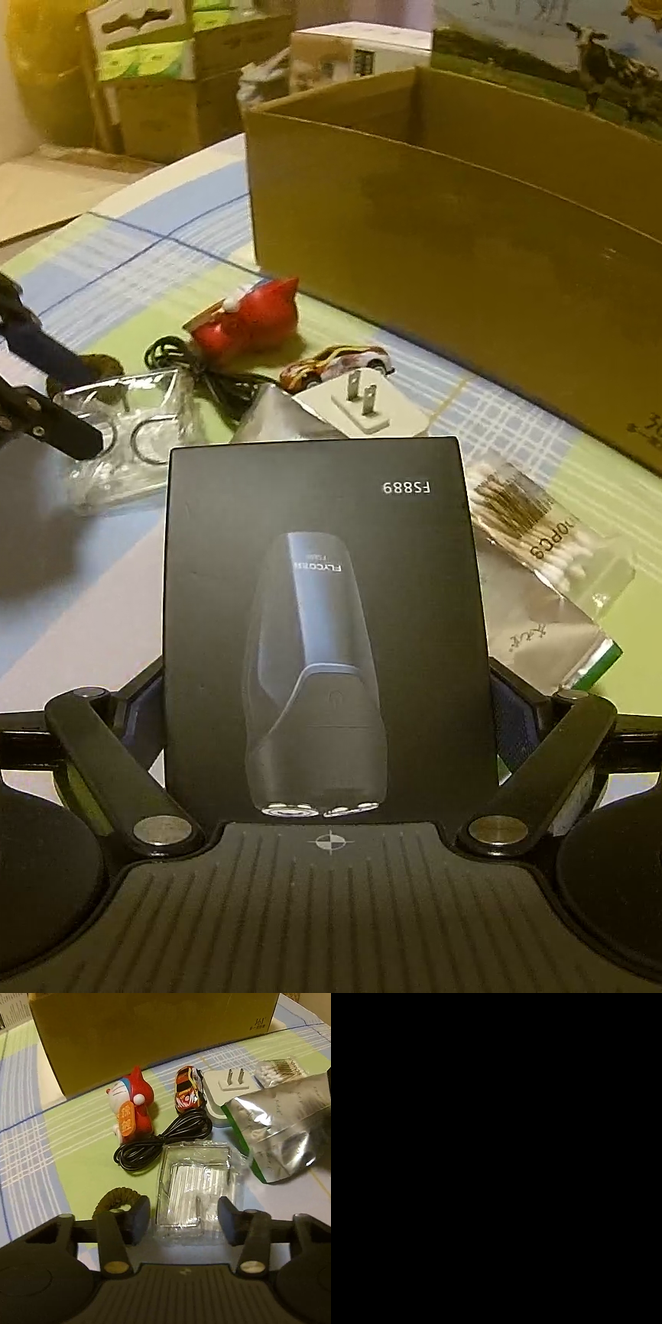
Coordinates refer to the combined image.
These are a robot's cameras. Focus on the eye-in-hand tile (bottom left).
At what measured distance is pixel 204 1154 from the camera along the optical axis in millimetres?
186

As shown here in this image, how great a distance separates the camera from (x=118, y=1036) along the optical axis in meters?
0.222

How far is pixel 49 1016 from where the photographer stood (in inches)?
6.44

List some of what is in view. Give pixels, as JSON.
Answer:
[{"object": "clear plastic packet", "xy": [195, 1184]}]

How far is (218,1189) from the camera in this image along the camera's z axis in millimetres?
177

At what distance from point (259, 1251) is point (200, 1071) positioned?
22.1 centimetres

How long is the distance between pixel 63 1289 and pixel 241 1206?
0.170 m

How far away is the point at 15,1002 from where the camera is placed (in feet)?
1.025

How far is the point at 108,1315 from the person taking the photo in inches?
1.75

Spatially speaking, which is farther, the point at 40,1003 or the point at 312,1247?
the point at 40,1003

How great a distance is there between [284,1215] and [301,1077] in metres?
0.186

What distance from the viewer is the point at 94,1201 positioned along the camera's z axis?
198mm

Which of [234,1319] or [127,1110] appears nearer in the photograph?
[234,1319]

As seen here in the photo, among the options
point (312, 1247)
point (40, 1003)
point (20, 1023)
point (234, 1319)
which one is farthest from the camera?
point (20, 1023)

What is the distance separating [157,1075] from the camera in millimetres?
278

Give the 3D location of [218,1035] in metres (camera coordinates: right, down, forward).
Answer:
(0.072, -0.172, 0.290)

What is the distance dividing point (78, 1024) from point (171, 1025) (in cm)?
11.0

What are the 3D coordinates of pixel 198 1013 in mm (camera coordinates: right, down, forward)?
(36, -174, 238)
